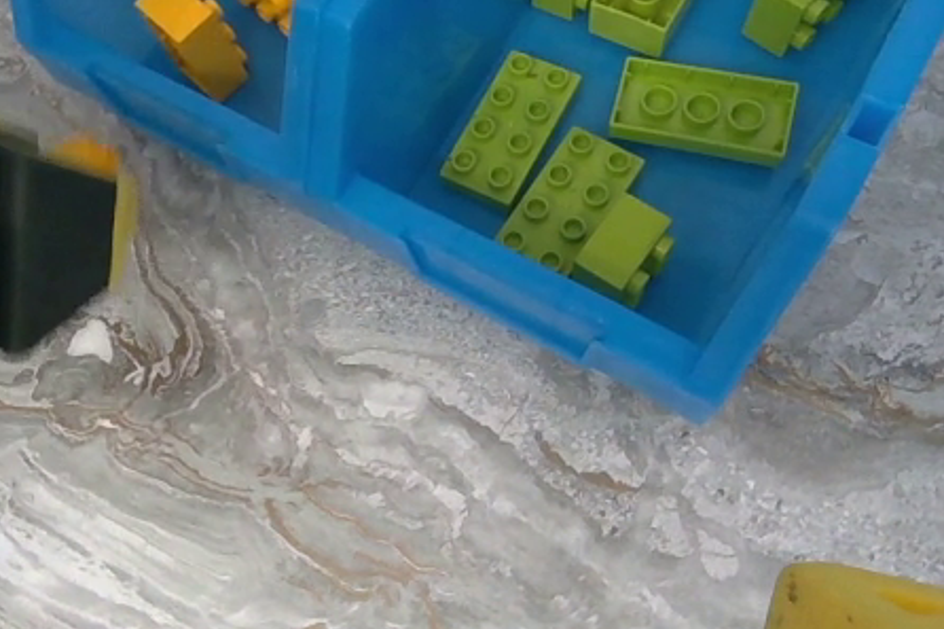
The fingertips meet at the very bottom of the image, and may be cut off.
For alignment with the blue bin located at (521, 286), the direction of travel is right.
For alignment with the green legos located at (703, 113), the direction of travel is right.
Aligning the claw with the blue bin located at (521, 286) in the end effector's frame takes 5.3 cm right and 3.8 cm down.
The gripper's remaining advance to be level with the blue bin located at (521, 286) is 17.2 cm.
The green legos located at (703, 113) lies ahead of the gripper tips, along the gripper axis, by 24.7 cm.
